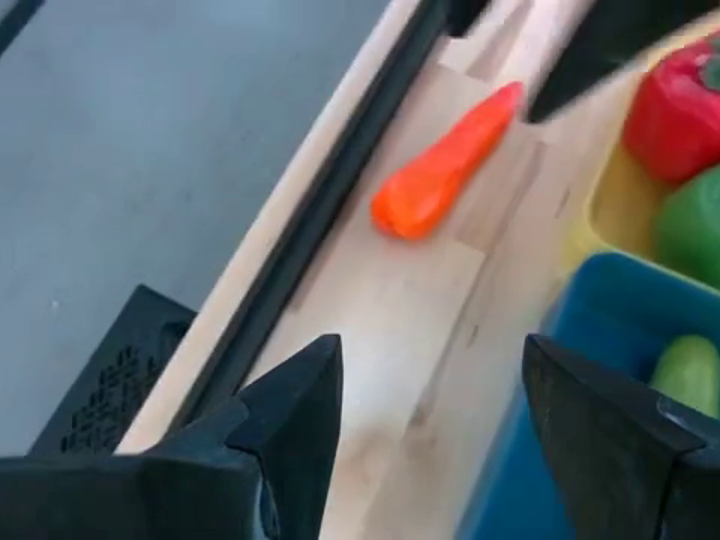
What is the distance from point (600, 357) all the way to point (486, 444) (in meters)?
0.086

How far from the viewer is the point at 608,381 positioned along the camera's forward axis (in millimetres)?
78

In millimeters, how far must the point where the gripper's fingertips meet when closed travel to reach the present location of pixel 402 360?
181

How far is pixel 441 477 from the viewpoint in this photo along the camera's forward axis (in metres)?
0.266

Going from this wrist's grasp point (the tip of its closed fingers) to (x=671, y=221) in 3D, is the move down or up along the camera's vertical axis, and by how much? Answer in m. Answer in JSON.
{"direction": "up", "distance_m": 0.046}

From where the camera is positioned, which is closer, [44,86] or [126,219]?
[126,219]

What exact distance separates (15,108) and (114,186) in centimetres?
41.4

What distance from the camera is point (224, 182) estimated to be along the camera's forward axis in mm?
1290

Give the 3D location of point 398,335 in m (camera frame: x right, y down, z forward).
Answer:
(0.023, 0.039, 0.290)

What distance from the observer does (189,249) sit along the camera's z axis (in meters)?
1.239

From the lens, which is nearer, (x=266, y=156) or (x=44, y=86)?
(x=266, y=156)

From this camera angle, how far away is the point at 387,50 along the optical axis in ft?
1.130

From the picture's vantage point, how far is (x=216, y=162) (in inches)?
51.61

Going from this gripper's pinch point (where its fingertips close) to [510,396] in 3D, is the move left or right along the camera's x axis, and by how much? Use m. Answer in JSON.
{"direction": "right", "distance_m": 0.071}

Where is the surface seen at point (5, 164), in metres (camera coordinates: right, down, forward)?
(-0.958, -0.286, 1.365)

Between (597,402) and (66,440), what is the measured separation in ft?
2.063

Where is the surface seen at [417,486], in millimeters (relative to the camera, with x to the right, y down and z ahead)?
(32, 120, 265)

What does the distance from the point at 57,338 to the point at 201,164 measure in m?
0.551

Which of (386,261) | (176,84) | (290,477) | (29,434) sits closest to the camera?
(290,477)

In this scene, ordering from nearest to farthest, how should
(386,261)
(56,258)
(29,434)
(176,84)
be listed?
(386,261), (29,434), (56,258), (176,84)

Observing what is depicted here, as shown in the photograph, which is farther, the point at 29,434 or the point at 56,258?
the point at 56,258

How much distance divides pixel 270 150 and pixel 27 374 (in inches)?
31.23

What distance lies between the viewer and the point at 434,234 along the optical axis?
1.009ft

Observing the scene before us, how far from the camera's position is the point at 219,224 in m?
1.254

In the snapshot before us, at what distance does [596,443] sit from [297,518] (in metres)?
0.047

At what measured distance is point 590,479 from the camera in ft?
0.246

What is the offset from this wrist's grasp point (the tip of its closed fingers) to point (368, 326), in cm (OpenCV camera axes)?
(-1.1, 1.4, 18.5)
